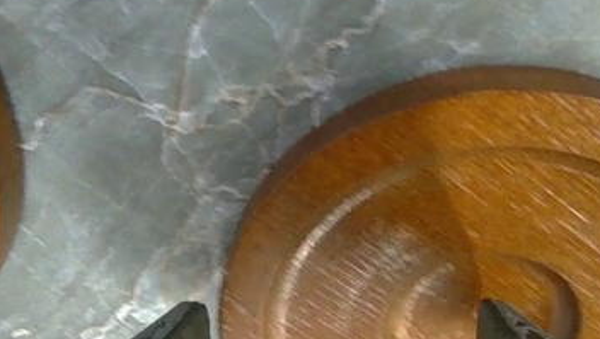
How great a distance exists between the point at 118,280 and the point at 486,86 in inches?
3.43

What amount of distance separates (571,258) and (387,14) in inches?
2.31

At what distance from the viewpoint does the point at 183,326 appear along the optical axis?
126mm

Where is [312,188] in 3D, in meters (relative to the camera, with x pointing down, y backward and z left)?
(0.004, -0.135, -0.003)

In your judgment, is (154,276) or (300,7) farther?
(154,276)

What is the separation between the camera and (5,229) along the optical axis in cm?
14.5

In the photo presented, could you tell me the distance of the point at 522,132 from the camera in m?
0.13

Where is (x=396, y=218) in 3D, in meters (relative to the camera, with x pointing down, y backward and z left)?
(0.009, -0.138, -0.018)

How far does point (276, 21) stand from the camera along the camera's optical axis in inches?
5.08

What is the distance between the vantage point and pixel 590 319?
14.5 cm

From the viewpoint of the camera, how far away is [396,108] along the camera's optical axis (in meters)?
0.13

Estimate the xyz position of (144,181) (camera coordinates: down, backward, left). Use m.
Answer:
(0.003, -0.147, 0.030)

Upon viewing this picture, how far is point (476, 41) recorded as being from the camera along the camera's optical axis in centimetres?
12.8

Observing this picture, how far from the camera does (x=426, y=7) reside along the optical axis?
0.412 feet

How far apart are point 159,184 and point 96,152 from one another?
1.3cm

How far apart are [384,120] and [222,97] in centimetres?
3.0

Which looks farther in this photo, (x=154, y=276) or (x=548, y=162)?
(x=154, y=276)

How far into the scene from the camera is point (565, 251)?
13.8 cm

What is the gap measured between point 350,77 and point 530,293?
58 mm

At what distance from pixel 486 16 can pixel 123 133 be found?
7.0 cm
